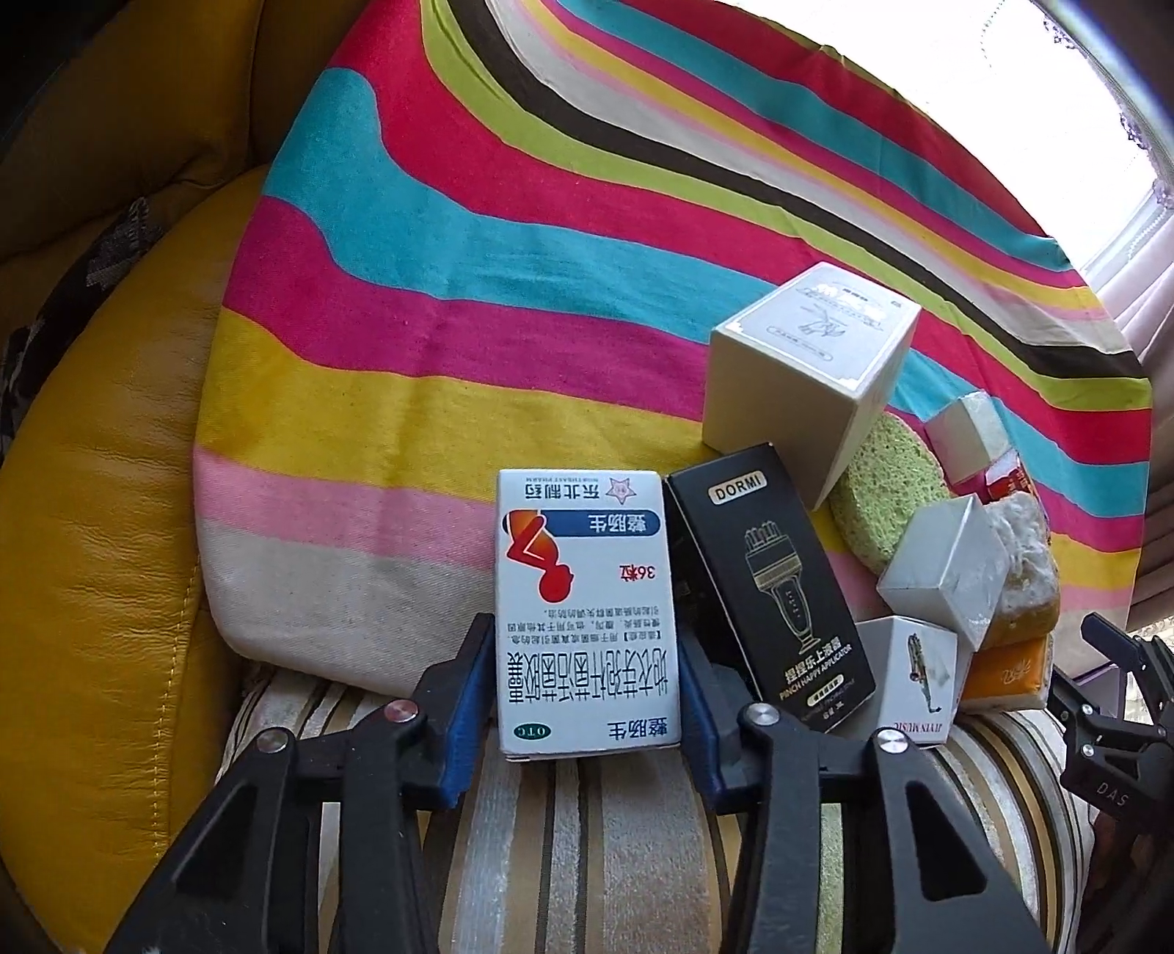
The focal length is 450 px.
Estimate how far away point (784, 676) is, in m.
0.10
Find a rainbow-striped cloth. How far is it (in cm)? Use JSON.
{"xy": [441, 293], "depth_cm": 16.8}
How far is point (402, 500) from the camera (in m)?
0.14
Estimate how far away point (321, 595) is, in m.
0.12
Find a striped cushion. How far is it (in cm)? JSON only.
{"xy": [587, 844], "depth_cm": 9.0}
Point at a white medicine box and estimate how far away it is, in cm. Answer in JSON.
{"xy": [584, 608], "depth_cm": 9.5}
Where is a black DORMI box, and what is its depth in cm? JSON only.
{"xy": [770, 588], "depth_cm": 10.7}
